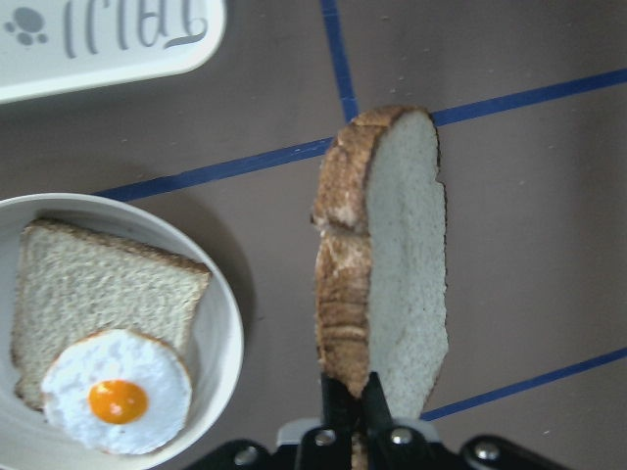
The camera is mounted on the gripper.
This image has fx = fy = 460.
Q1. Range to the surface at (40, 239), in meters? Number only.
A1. 0.26

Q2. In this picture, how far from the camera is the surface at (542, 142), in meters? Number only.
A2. 0.33

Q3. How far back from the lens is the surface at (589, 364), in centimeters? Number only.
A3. 40

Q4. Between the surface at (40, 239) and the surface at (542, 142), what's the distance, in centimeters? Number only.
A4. 34

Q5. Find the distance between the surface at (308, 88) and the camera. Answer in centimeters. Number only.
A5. 29

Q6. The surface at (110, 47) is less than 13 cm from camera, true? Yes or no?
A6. no

